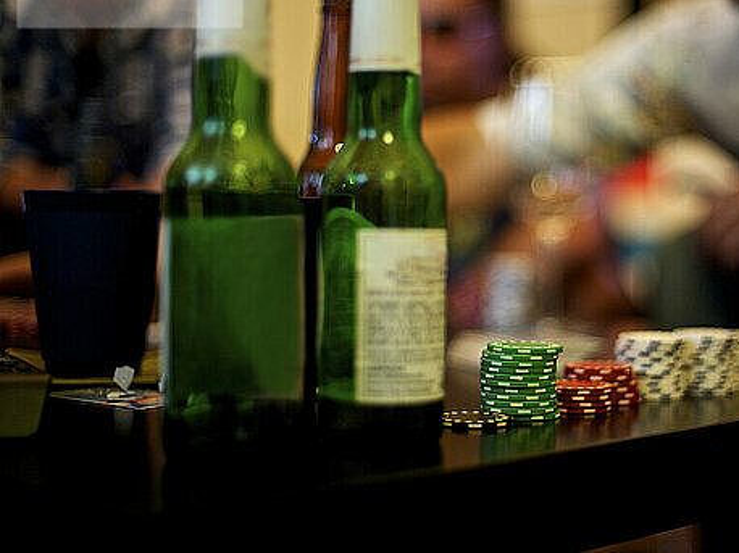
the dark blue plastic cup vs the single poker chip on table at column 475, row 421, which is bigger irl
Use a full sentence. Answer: When the dark blue plastic cup is compared to the single poker chip on table at column 475, row 421, the one with the greater longest dimension is the dark blue plastic cup.
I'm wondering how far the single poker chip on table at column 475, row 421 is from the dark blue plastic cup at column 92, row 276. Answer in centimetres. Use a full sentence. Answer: The estimated distance from the single poker chip on table at column 475, row 421 to the dark blue plastic cup at column 92, row 276 is 23.9 centimeters.
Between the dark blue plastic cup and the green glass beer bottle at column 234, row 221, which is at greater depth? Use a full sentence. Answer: For the dark blue plastic cup versus the green glass beer bottle at column 234, row 221, the deeper object is the dark blue plastic cup.
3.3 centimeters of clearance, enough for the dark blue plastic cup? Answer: No.
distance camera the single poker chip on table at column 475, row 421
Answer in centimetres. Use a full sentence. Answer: The camera is separated from the single poker chip on table at column 475, row 421 by 95.2 centimeters.
